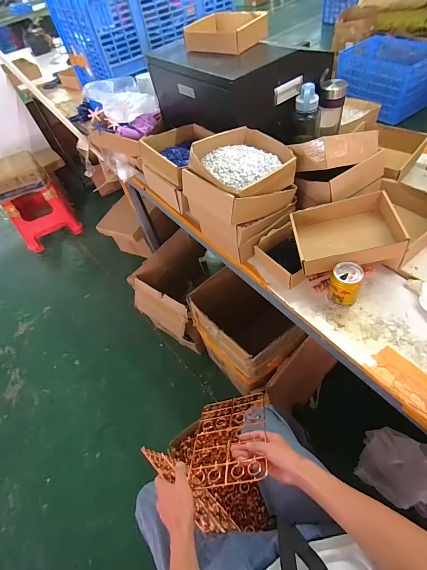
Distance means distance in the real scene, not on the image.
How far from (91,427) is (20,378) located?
0.47 meters

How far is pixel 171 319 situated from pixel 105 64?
3.153 feet

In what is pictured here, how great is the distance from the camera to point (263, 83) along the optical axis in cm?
79.8

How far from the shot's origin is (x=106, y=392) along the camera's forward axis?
131.9cm

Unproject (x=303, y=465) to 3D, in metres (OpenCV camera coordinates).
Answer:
(0.163, 0.326, 0.537)

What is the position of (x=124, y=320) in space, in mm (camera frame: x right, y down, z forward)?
(-448, 180, 1545)

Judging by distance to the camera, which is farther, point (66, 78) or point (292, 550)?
point (66, 78)

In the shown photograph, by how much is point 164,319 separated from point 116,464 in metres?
0.56

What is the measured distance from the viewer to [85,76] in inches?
51.09

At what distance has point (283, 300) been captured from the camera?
0.70m

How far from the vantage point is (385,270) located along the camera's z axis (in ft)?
2.25

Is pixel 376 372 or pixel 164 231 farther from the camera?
pixel 164 231

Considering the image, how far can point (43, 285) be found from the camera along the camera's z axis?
5.829ft

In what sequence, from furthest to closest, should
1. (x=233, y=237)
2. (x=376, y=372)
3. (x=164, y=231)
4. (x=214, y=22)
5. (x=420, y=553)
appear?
(x=164, y=231) → (x=214, y=22) → (x=233, y=237) → (x=376, y=372) → (x=420, y=553)

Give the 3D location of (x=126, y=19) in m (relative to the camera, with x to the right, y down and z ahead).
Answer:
(-0.295, -0.907, 1.041)

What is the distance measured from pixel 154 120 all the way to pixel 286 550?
1196mm

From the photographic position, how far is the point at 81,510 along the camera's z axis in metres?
1.07

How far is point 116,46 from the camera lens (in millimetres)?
1066

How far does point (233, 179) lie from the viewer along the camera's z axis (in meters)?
0.69

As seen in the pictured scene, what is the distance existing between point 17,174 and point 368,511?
77.49 inches

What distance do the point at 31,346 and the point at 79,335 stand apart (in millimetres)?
231

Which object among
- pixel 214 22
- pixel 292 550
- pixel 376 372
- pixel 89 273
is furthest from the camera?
pixel 89 273

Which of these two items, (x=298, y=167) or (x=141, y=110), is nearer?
(x=298, y=167)
